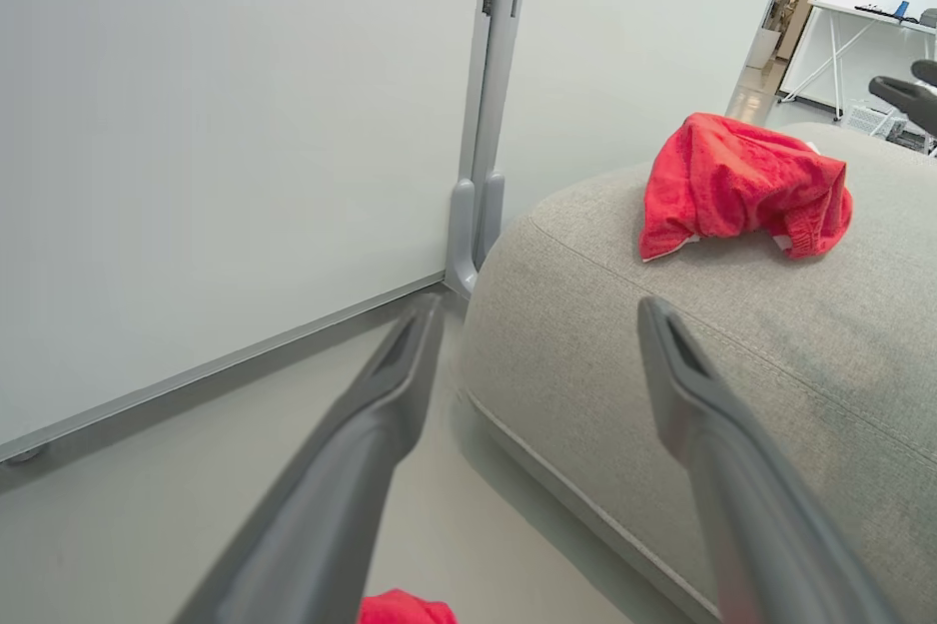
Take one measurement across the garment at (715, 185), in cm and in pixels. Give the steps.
Physical size: about 15.6 cm
Edges: (646, 187), (844, 184)
Apparent size = sqrt((844 - 646)^2 + (187 - 184)^2) = 198 px
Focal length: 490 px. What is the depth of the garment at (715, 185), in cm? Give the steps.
Depth = focal length * physical size / apparent size = 490 * 15.6 / 198 = 38.6 cm
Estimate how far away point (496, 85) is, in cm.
71.4
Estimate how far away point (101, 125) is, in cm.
38.5
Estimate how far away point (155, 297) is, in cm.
48.5
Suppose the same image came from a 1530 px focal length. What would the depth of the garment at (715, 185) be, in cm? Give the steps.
Depth = focal length * physical size / apparent size = 1530 * 15.6 / 198 = 120.5 cm
